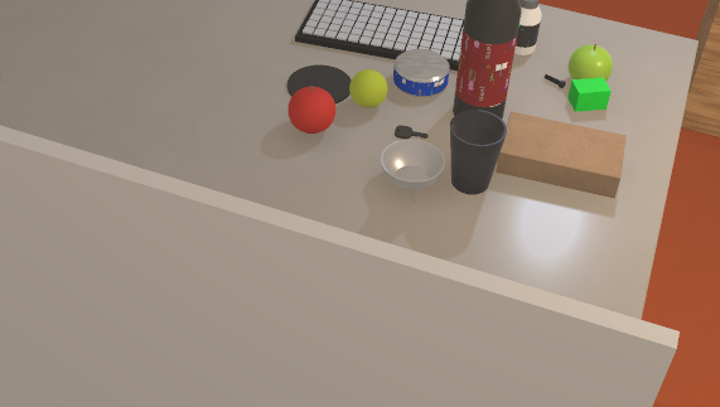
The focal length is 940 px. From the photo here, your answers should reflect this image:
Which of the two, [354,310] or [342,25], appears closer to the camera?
[354,310]

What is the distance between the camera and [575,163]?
1270mm

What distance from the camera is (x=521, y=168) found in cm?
128.9

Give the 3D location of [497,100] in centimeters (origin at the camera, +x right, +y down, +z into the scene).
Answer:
(19.8, -14.9, 134.5)

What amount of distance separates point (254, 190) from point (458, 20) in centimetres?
50.4

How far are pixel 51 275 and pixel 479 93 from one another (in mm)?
625

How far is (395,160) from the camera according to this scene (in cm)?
130.1

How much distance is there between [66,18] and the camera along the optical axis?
1.543 metres

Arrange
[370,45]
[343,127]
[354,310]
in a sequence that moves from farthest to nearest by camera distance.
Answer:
[370,45] > [343,127] > [354,310]

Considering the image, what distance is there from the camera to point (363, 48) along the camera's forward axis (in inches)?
58.64

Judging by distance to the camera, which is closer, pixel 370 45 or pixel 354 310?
pixel 354 310

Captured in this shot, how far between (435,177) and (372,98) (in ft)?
0.613

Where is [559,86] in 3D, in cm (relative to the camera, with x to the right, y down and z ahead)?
(30.9, -18.2, 144.7)

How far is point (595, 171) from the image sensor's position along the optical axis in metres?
1.258

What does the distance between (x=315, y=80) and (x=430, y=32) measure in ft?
0.719

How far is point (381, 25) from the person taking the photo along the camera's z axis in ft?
5.024

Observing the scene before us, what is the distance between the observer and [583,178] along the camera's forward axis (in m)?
1.270
